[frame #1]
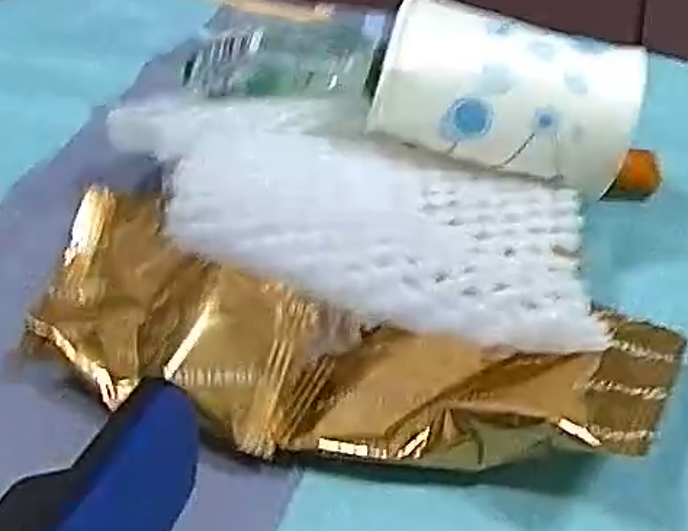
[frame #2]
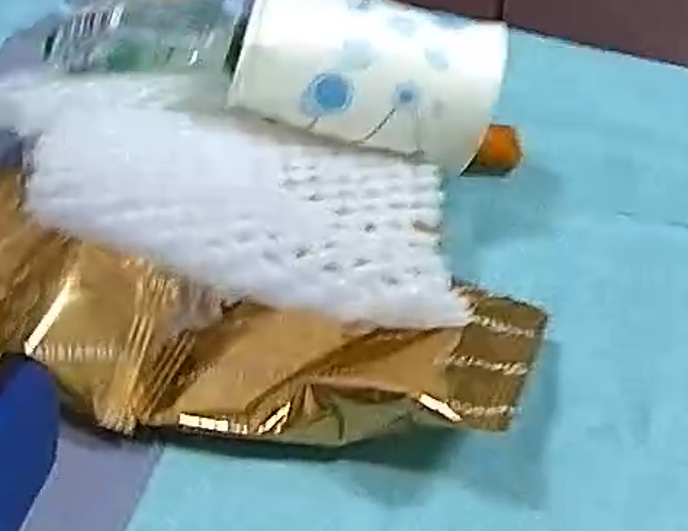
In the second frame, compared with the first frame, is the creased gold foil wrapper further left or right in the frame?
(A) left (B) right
A
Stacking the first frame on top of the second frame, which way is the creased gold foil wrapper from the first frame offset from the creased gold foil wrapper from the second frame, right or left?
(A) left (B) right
B
